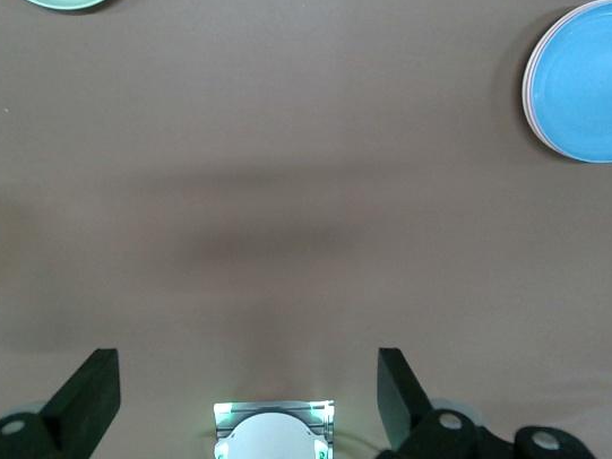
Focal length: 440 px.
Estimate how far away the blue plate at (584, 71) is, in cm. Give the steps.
True size ≈ 18.8 cm
Edges: (582, 11), (582, 159)
Size in pixels = 159 − 11 = 148 px
Depth = focal length × true size / size in pixels = 440 × 18.8 / 148 = 55.9 cm
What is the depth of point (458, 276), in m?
0.647
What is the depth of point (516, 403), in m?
0.714
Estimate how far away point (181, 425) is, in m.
0.714
